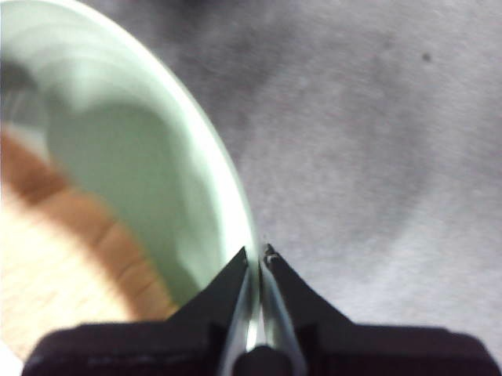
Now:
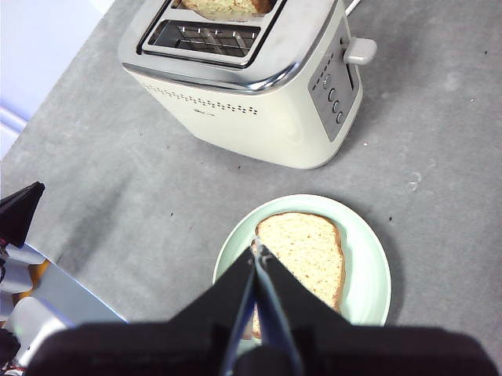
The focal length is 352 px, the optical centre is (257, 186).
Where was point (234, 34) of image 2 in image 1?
out of view
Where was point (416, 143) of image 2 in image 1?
out of view
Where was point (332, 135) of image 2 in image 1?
out of view
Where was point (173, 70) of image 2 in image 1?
out of view
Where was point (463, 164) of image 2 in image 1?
out of view
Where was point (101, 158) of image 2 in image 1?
out of view
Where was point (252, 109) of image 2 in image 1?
out of view
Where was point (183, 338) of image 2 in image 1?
on the gripper
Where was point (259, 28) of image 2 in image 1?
out of view
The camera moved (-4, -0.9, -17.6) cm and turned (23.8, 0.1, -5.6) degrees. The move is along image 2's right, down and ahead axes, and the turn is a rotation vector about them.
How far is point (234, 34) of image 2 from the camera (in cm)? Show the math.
Same point in image 1: out of view, so can't triangulate
Depth by eye ~ 35.6 cm
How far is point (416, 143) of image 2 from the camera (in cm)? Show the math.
Same point in image 1: out of view, so can't triangulate
Depth by eye ~ 42.3 cm
